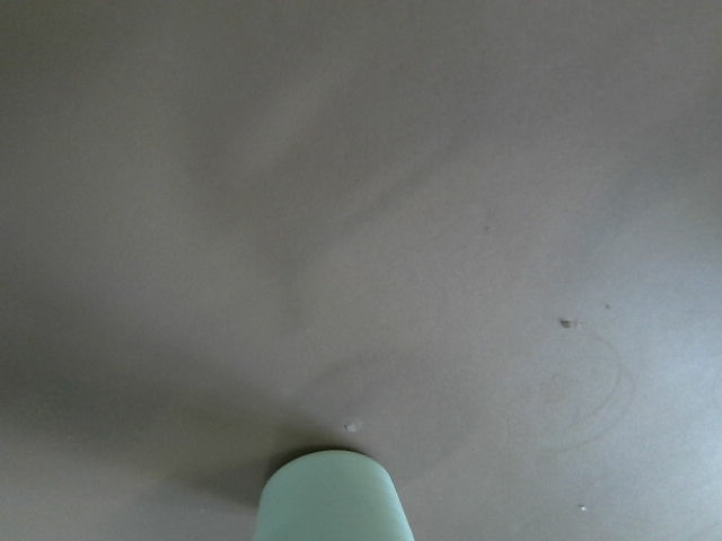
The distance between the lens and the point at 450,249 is 18 cm.
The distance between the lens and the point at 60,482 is 21 cm.
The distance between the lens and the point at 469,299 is 19 cm.
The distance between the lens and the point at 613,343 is 21 cm.
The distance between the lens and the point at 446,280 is 18 cm.
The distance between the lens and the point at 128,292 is 17 cm.
